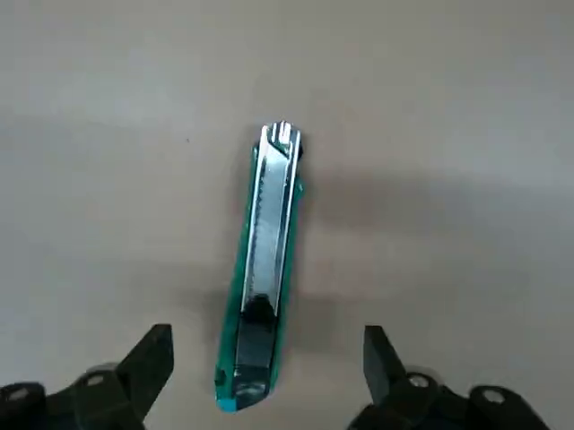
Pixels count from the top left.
How big is the sideways gap from the hand to the knife seen at <262, 268>, and which way in centimeters?
Answer: 0.7 cm left
how far ahead along the gripper direction is the knife seen at <262, 268>
I need it in centimeters.
Answer: 3.9 cm
